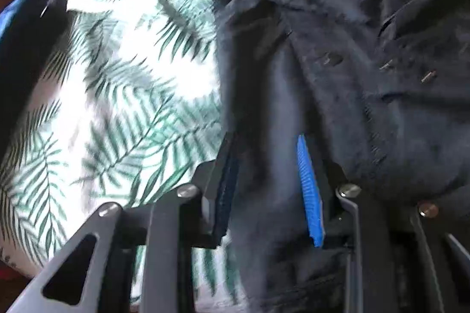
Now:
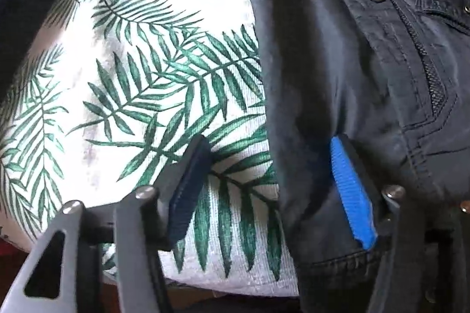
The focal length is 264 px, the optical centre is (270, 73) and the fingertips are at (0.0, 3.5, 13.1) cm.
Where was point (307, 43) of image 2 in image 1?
[262, 112]
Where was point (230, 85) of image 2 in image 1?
[198, 148]
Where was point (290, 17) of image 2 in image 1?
[252, 86]
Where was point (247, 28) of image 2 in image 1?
[215, 95]
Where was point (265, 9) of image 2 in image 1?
[229, 80]
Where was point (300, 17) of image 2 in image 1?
[259, 87]
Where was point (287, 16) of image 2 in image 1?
[248, 85]
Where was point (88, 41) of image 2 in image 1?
[82, 103]
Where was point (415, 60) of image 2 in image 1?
[362, 123]
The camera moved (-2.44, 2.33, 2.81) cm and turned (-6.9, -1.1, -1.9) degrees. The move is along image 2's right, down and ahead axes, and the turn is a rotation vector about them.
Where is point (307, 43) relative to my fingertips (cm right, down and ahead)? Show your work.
Same point in image 1: (262, 112)
Lens distortion: small
Corrected for the turn = (262, 112) rotated by (6.9, 1.1, 1.9) degrees = (266, 80)
Parallax in x = 266 - 307 = -41 px
Pixels from centre = 266 - 270 = -4 px
Depth = (focal length * move right - pixels from centre * move ahead) / parallax = (264 * (-2.44) - (-4) * 2.81) / (-41) = (-644.16 - (-11.24)) / (-41) = -632.92 / (-41) = 15.4 cm
Right of the camera = (x - centre x) * depth / focal length = (307 - 270) * 15.4 / 264 = 2.2 cm
Down from the camera = (y - centre y) * depth / focal length = (43 - 73) * 15.4 / 264 = -1.8 cm
Offset = (right, down, depth) - fingertips = (2.2, -1.8, 15.4) - (0.0, 3.5, 13.1) = (2.2, -5.3, 2.3) cm
Between the fingers? no
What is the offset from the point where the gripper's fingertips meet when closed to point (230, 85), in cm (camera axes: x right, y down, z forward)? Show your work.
Same point in image 1: (198, 148)
Lens distortion: too large to triangulate
Depth by eye: about 14.9 cm
Right of the camera = (x - centre x) * depth / focal length = (230 - 270) * 14.9 / 264 = -2.3 cm
Down from the camera = (y - centre y) * depth / focal length = (85 - 73) * 14.9 / 264 = 0.7 cm
Offset = (right, down, depth) - fingertips = (-2.3, 0.7, 14.9) - (0.0, 3.5, 13.1) = (-2.3, -2.8, 1.8) cm
Between the fingers? no
